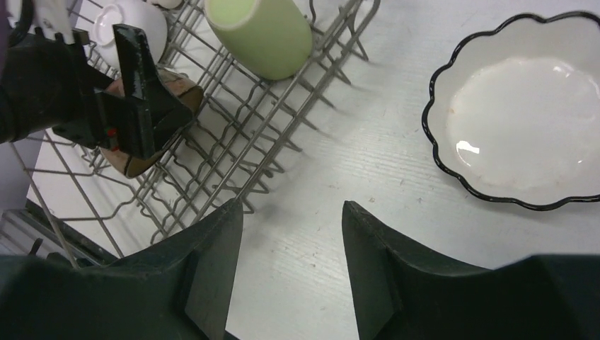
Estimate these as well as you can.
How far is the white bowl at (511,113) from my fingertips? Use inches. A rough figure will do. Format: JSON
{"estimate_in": 8}

